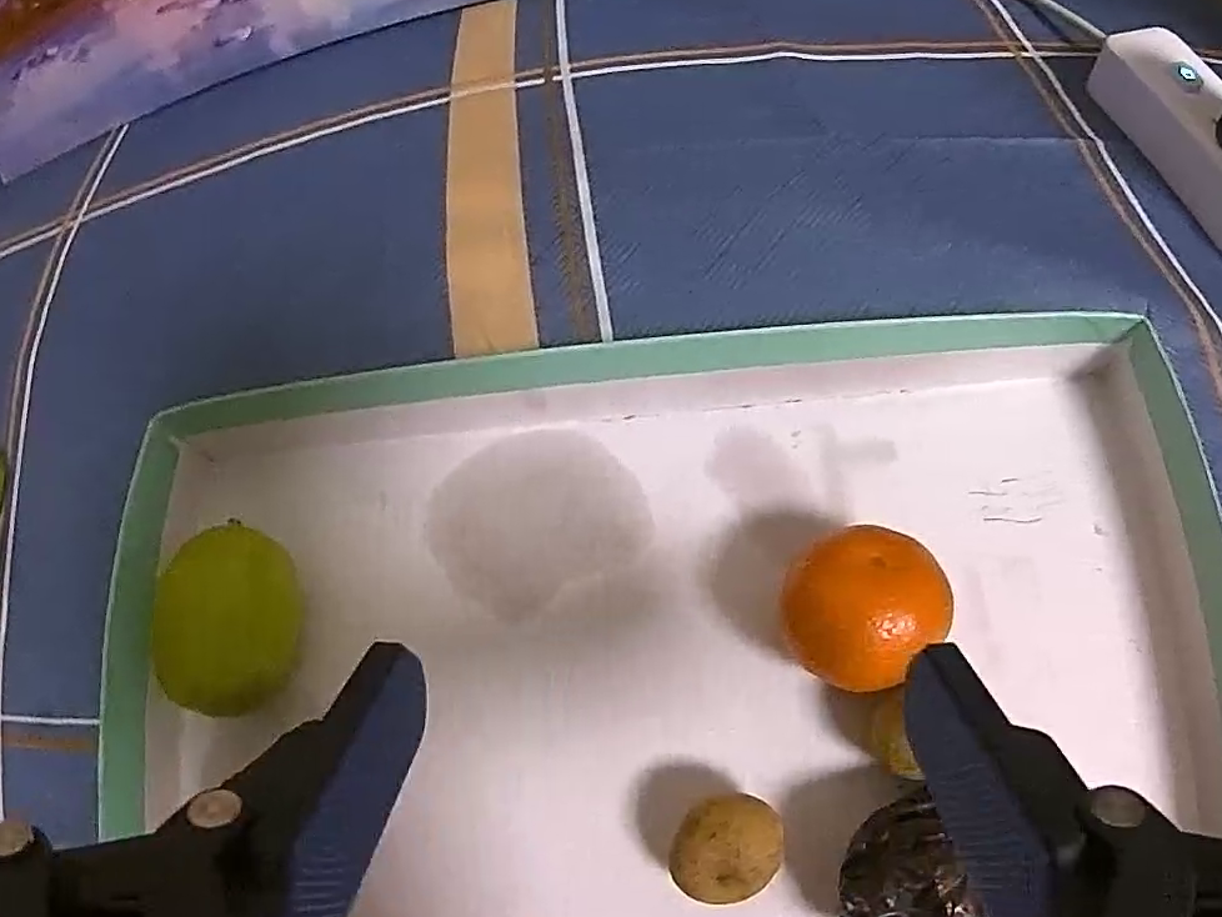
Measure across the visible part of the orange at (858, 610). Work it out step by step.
Physical size ≈ 3.7 cm
Edges: (804, 665), (923, 546)
Size in the image = √((923 - 804)² + (665 - 546)²) = 168 px
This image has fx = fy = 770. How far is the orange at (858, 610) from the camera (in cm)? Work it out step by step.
Distance = focal length × physical size / size in the image = 770 × 3.7 / 168 = 17.0 cm
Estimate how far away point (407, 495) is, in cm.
20.4
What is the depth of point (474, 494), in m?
0.203
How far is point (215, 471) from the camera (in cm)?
20.8
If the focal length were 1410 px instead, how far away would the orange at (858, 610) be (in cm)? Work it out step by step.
Distance = focal length × physical size / size in the image = 1410 × 3.7 / 168 = 31.1 cm
